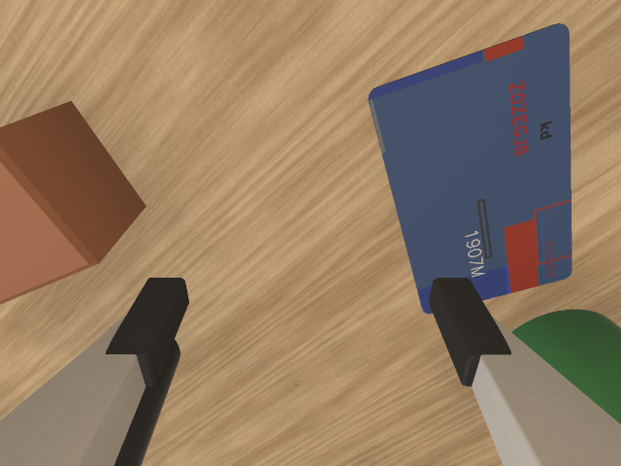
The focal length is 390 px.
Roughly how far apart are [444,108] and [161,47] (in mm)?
79

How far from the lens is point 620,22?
10.1 centimetres

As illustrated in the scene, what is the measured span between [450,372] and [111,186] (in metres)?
0.147

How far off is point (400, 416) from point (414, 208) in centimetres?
10.6

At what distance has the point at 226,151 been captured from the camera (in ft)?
0.384

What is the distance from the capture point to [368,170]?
0.120 metres

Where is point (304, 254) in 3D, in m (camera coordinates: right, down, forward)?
(-0.002, 0.008, 0.135)

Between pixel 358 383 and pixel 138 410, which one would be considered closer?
pixel 138 410

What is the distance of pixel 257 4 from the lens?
9.8 centimetres

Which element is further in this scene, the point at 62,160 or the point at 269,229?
the point at 269,229

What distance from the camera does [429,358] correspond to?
0.528 ft

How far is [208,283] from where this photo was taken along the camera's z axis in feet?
0.462

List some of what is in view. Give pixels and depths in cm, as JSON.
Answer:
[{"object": "card", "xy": [483, 165], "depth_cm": 11.9}, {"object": "block", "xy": [57, 200], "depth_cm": 9.0}]

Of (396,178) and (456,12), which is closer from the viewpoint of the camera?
(456,12)

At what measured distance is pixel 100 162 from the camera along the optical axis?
0.110 meters

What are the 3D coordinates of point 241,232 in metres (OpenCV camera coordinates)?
(-0.023, 0.000, 0.131)

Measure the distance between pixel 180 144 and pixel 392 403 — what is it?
0.140 metres

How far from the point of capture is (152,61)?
105mm
